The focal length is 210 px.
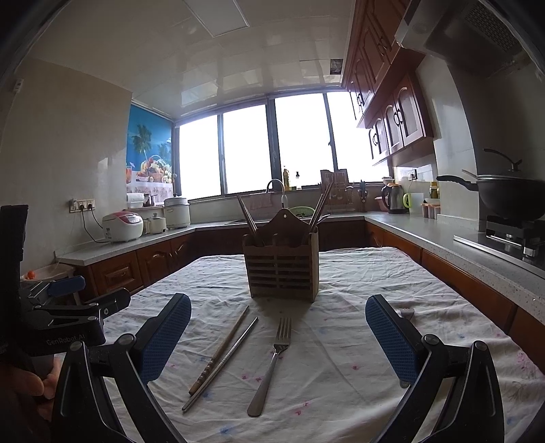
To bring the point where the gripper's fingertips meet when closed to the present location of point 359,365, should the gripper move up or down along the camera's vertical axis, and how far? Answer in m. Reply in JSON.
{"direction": "down", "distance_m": 0.126}

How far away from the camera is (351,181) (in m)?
2.176

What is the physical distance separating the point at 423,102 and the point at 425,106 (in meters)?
0.026

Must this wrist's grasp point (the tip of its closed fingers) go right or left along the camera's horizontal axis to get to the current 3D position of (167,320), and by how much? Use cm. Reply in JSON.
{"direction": "left", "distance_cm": 5.2}

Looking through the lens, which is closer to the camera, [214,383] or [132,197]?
[214,383]

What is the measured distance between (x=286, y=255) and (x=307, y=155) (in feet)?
6.860

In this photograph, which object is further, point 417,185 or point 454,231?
point 417,185

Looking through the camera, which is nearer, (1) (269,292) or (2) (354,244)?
(1) (269,292)

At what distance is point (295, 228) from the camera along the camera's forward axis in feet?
1.504

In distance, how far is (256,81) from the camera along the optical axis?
73.54 inches

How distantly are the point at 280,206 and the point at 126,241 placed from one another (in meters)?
1.483

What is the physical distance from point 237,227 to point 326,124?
5.164 ft

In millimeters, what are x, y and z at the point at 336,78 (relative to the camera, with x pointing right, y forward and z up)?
(665, 1804, 1729)

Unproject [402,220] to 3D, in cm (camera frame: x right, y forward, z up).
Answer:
(70.9, 103.7, 7.3)

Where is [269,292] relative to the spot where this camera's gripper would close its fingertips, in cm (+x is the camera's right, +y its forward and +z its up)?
(-1.7, 30.8, -8.8)

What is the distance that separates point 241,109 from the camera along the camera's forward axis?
7.567ft

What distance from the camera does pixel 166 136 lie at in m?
2.259

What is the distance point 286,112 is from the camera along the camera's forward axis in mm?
2222

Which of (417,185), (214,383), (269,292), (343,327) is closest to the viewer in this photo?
(214,383)

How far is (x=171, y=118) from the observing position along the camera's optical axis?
91.11 inches

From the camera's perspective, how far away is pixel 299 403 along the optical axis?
0.165 meters

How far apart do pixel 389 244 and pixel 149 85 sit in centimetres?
247.0

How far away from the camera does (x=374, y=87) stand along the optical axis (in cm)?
110.6

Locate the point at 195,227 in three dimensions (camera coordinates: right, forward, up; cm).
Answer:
(-74.4, 181.3, 5.9)

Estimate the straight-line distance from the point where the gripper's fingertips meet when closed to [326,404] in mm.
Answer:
149

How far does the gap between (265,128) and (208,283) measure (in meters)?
2.239

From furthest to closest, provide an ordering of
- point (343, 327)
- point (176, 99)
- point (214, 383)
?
point (176, 99) → point (343, 327) → point (214, 383)
